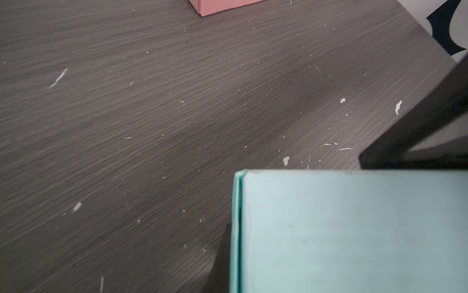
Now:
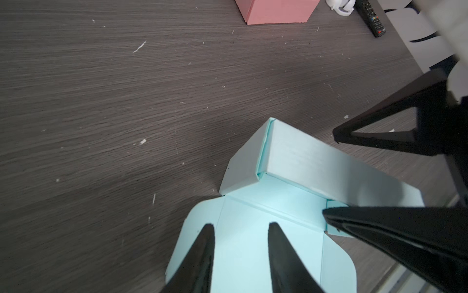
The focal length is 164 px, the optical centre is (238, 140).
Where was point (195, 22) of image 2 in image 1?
[133, 28]
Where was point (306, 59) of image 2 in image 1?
[282, 41]
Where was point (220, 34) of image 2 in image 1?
[169, 36]
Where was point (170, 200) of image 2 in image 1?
[126, 279]
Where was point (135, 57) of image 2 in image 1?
[55, 93]
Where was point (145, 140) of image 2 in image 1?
[79, 204]
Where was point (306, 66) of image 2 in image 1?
[283, 50]
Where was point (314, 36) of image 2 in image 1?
[287, 12]
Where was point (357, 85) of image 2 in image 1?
[349, 58]
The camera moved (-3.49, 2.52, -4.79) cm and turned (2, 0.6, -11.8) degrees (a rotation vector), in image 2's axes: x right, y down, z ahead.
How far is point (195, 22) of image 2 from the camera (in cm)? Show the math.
In image 1: (133, 28)
Lens distortion: small, but non-square pixels can throw off triangulation
Depth by eye ≈ 24.6 cm
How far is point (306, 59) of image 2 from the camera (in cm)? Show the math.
In image 1: (282, 41)
Lens distortion: small, but non-square pixels can throw off triangulation
Depth by eye ≈ 30.4 cm
